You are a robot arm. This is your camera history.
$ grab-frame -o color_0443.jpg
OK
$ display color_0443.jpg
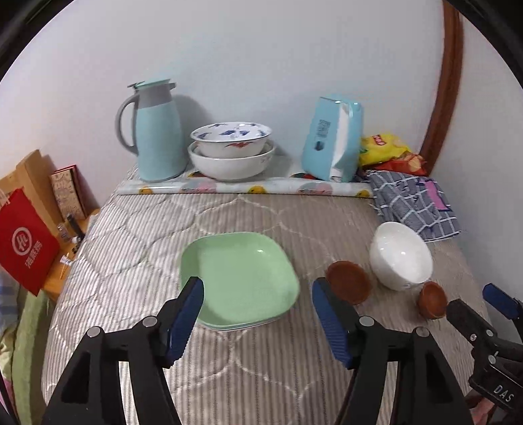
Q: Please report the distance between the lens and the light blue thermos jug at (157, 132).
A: Close to 38.9cm.
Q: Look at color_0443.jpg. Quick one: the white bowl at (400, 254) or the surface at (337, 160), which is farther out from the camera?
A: It would be the surface at (337, 160).
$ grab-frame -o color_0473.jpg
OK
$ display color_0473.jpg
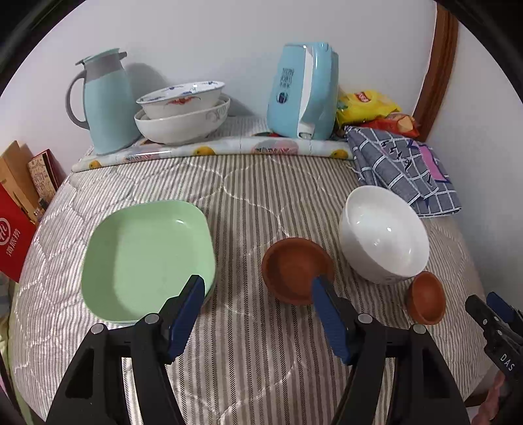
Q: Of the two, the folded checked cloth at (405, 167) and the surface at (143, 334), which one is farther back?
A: The folded checked cloth at (405, 167) lies farther out.
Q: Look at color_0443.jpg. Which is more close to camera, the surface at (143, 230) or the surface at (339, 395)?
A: The surface at (339, 395) is closest.
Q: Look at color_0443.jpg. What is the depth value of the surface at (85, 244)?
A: The surface at (85, 244) sits about 30.3cm away.
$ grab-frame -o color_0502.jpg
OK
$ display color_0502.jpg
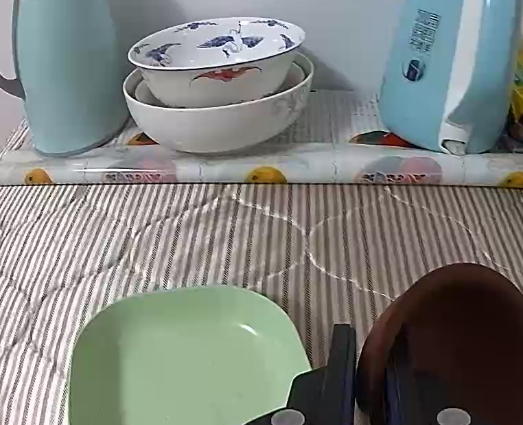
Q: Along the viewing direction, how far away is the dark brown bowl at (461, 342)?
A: That's 11.9cm.
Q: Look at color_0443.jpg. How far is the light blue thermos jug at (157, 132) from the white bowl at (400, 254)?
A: I get 54.7cm.
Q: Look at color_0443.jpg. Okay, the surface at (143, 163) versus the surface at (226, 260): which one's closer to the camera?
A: Should be the surface at (226, 260).
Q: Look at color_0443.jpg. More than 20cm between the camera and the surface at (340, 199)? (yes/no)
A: yes
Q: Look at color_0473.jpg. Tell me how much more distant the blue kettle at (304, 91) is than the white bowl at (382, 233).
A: About 5.9cm further away.
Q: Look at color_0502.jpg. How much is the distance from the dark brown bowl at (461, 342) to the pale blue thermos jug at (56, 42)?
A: I get 43.5cm.
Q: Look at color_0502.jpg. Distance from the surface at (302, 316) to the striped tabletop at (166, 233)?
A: 14.2cm
